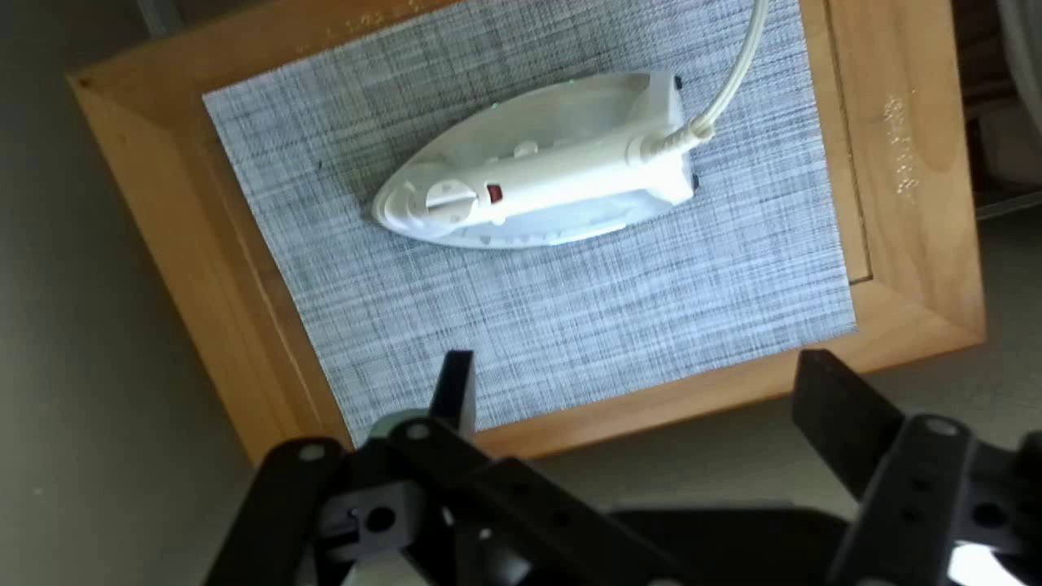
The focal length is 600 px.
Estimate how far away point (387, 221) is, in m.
0.44
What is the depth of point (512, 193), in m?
0.35
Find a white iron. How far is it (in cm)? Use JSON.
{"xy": [558, 168], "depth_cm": 33.6}
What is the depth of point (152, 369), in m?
0.75
